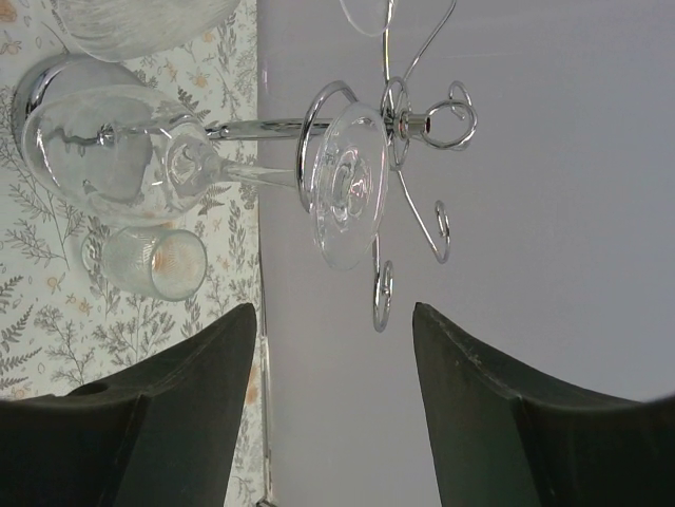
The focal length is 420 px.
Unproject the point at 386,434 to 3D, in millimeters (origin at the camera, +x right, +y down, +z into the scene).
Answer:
(74, 269, 629)

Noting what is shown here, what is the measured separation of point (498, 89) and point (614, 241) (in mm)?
209

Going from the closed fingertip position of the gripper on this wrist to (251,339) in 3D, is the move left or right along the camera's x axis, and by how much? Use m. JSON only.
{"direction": "left", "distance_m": 0.028}

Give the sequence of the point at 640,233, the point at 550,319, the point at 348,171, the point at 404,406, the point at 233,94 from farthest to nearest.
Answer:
the point at 404,406 → the point at 233,94 → the point at 550,319 → the point at 640,233 → the point at 348,171

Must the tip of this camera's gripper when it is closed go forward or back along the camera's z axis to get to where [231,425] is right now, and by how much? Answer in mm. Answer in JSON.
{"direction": "back", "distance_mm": 34}

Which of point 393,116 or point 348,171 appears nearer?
point 348,171

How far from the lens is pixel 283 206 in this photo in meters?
0.647

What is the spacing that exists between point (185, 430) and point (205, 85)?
1.732ft

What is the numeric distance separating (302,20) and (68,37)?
1.004 feet

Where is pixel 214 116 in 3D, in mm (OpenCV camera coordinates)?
(-162, -186, 542)

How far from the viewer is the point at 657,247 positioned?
42.1cm

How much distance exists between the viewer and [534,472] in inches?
2.39

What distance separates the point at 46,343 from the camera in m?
0.394

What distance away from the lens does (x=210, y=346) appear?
10.0 cm

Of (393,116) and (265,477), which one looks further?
(265,477)

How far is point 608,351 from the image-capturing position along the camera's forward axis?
46.1 cm

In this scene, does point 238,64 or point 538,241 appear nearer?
point 538,241

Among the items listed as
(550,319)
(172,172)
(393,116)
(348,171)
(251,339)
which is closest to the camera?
(251,339)

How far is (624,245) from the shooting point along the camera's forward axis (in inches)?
17.14

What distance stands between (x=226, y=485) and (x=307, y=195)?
10.2 cm

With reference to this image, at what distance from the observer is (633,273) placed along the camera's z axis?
43.6cm

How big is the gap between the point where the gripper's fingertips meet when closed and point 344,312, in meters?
0.484

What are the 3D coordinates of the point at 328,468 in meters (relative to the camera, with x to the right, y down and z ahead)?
(-0.016, 0.358, 0.702)

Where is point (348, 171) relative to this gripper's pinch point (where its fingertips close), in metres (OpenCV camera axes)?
(0.006, -0.056, 0.026)

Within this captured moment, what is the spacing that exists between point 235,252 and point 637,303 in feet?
1.653

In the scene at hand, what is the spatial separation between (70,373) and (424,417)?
0.447 m

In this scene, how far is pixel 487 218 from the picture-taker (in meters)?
0.499
